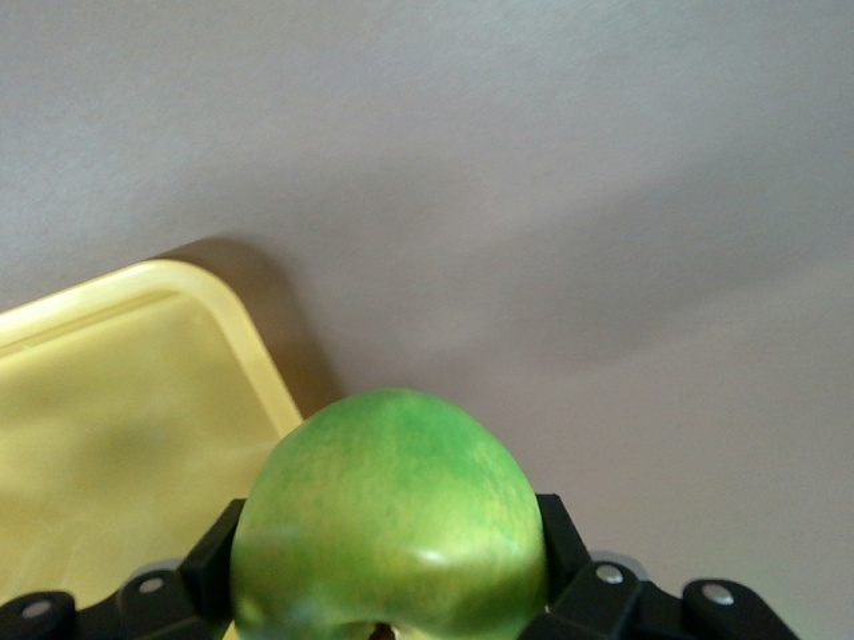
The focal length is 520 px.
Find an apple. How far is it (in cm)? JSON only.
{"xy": [390, 523], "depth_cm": 10.9}
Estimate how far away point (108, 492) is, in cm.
30.7
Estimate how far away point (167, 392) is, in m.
0.283
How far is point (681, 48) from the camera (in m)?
0.235
